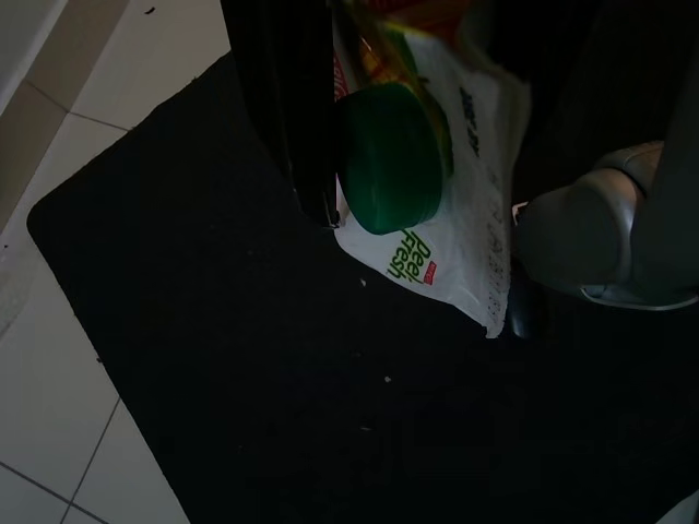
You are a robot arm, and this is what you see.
* **distance to pixel [22, 215] minus distance to pixel [379, 210]:** 0.703 m
* **range to pixel [436, 411]:** 0.530 m
* **pixel [133, 310]/pixel [354, 491] closer to camera:** Pixel [354, 491]
* **pixel [102, 443] distance from viewpoint:** 0.631 m
